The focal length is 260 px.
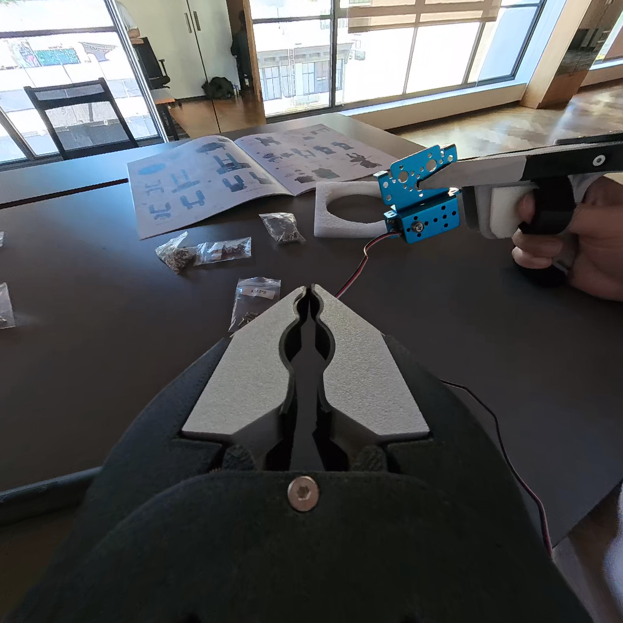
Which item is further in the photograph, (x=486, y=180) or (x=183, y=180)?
(x=183, y=180)

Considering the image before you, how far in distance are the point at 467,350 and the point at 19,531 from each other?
0.286 metres

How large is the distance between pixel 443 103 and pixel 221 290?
5.246 m

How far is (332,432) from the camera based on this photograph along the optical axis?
0.240ft

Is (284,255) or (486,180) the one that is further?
(284,255)

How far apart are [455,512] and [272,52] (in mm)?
4011

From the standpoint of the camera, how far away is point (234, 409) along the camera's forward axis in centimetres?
7.1

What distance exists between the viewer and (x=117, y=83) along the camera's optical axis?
246.9 cm

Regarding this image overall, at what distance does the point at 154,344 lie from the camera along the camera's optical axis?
0.687 feet

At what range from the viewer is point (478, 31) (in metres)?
3.730

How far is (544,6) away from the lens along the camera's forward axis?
3913 millimetres

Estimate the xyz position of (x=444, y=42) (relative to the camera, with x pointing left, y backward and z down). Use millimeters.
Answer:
(-1846, -3622, -3721)

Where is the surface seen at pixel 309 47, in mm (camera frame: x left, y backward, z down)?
(24, -2967, -3000)

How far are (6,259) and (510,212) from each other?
1.647ft

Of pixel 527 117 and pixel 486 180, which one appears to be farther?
pixel 527 117

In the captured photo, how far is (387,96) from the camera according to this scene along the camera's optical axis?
375.6cm

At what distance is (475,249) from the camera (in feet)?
0.905

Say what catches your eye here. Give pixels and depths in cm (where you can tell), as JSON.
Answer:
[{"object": "dark table", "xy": [438, 337], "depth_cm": 20.4}, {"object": "open instruction booklet", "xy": [236, 175], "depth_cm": 39.4}, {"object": "white foam ring", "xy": [350, 215]}, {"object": "blue servo housing", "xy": [428, 221], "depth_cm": 20.8}, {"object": "blue perforated servo bracket", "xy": [407, 190], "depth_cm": 20.8}]
